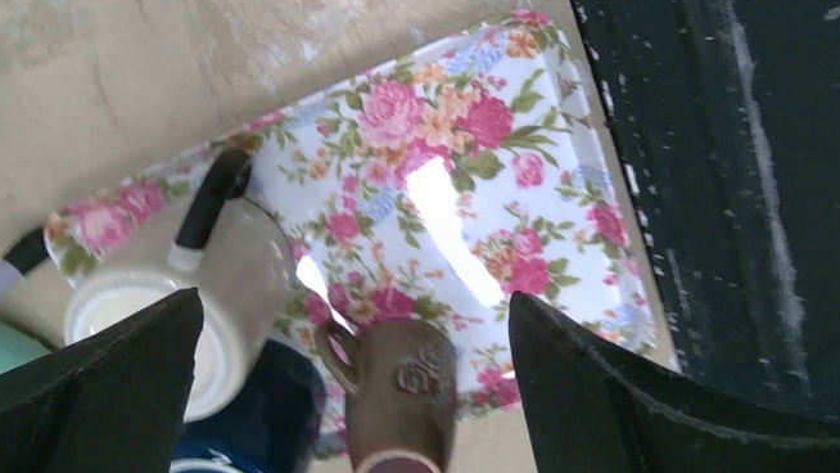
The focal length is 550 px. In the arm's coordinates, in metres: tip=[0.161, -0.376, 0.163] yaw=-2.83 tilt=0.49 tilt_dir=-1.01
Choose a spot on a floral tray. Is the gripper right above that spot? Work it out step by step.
Floral tray: pixel (434, 189)
Going straight down, the gripper lands at: (403, 156)
Gap right in the image ≈ 0.017 m
Gap up in the image ≈ -0.018 m
Image right, in the arm's axes = (cos(yaw), sin(yaw)) = (cos(-2.83), sin(-2.83)) = (-0.952, -0.307)
Image up, in the arm's axes = (-sin(yaw), cos(yaw)) = (0.307, -0.952)
Move = gap right · image right + gap up · image up = 0.017 · (-0.952, -0.307) + (-0.018) · (0.307, -0.952) = (-0.022, 0.012) m
New position = tip + move = (0.161, -0.376) + (-0.022, 0.012) = (0.139, -0.364) m
Length of the move = √((-0.022)² + 0.012²) = 0.025 m
Lined up (within 0.02 m)? 0.025 ≥ 0.02, so no
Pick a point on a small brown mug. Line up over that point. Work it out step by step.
Small brown mug: pixel (393, 363)
Going straight down, the gripper lands at: (403, 156)
Gap right in the image ≈ 0.001 m
Gap up in the image ≈ -0.101 m
Image right, in the arm's axes = (cos(yaw), sin(yaw)) = (cos(-2.83), sin(-2.83)) = (-0.952, -0.307)
Image up, in the arm's axes = (-sin(yaw), cos(yaw)) = (0.307, -0.952)
Move = gap right · image right + gap up · image up = 0.001 · (-0.952, -0.307) + (-0.101) · (0.307, -0.952) = (-0.032, 0.096) m
New position = tip + move = (0.161, -0.376) + (-0.032, 0.096) = (0.129, -0.280) m
Length of the move = √((-0.032)² + 0.096²) = 0.101 m
Lined up to begin with (within 0.02 m)? 0.101 ≥ 0.02, so no
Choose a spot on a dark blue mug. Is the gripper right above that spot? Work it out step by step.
Dark blue mug: pixel (238, 471)
Going straight down, the gripper lands at: (403, 156)
Gap right in the image ≈ -0.067 m
Gap up in the image ≈ -0.134 m
Image right, in the arm's axes = (cos(yaw), sin(yaw)) = (cos(-2.83), sin(-2.83)) = (-0.952, -0.307)
Image up, in the arm's axes = (-sin(yaw), cos(yaw)) = (0.307, -0.952)
Move = gap right · image right + gap up · image up = -0.067 · (-0.952, -0.307) + (-0.134) · (0.307, -0.952) = (0.023, 0.148) m
New position = tip + move = (0.161, -0.376) + (0.023, 0.148) = (0.184, -0.228) m
Length of the move = √(0.023² + 0.148²) = 0.150 m
Lined up (within 0.02 m)? 0.150 ≥ 0.02, so no
